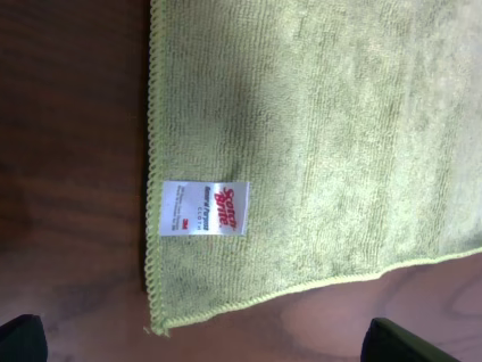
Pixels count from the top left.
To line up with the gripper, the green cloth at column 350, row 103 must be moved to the left in this image.
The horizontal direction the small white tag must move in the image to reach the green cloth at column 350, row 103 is right.
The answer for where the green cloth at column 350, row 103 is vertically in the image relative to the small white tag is up.
